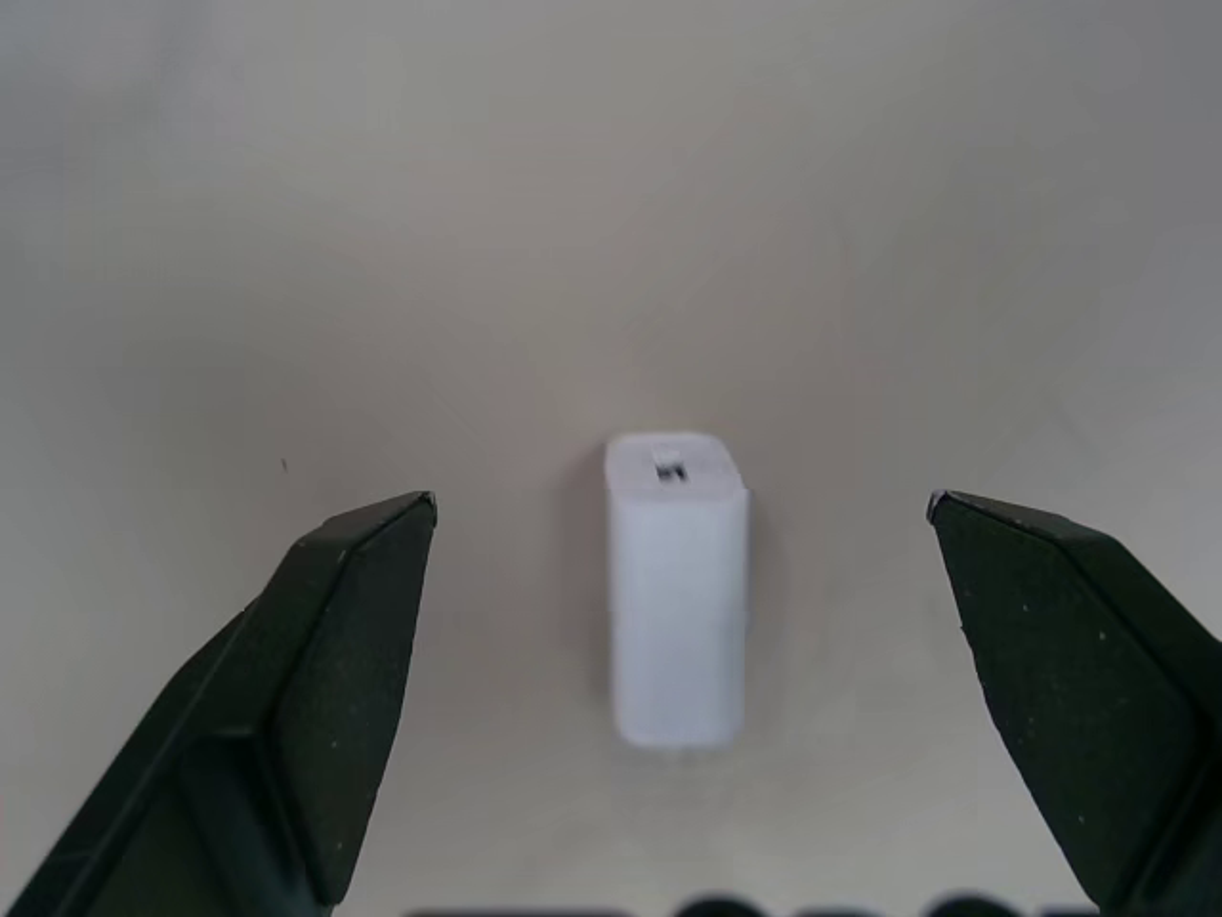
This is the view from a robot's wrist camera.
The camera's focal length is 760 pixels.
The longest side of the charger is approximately 55 mm.
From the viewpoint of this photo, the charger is 120 mm away.
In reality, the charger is 23 mm wide.
